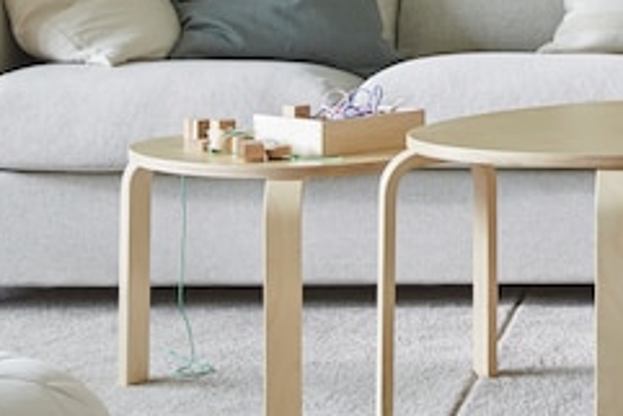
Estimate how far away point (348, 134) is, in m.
2.953
